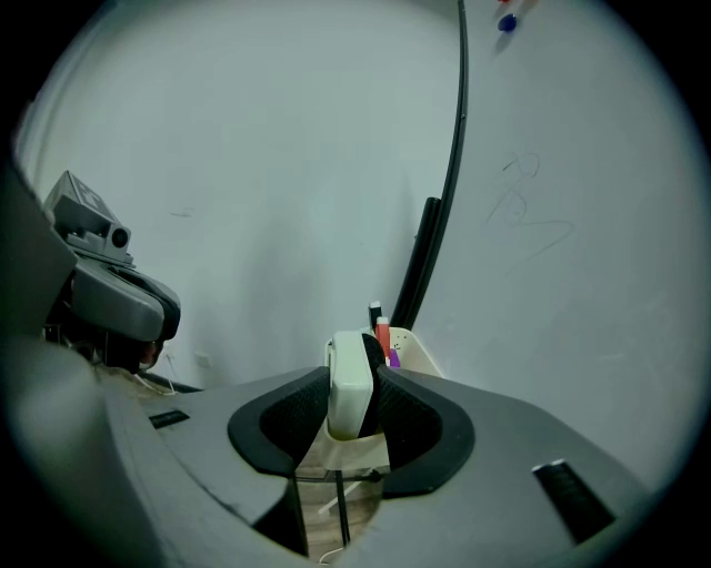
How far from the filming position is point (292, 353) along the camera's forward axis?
71.3 cm

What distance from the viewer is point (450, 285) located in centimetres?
14.9

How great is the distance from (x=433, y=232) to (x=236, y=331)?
0.804 meters

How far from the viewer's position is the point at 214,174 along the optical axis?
1.417 feet

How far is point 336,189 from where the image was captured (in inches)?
21.42

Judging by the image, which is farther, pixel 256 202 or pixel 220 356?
pixel 220 356

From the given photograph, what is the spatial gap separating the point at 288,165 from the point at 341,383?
0.647 metres

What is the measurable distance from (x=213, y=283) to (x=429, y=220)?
749mm

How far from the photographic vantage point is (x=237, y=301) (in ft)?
1.946

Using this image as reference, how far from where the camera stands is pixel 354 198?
566 millimetres

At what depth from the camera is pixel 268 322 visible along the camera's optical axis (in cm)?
64.5

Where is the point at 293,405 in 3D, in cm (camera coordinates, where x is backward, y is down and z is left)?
(-6.7, 5.9, 2.9)

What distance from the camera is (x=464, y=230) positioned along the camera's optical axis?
138 mm

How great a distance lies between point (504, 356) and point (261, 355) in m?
0.857

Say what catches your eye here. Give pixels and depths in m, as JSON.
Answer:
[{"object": "eraser", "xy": [349, 379], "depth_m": 0.095}]

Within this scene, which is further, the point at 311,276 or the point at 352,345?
the point at 311,276

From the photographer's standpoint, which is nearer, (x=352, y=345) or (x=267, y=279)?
(x=352, y=345)

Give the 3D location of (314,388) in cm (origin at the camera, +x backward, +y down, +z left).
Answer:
(-8.6, 6.1, 2.3)
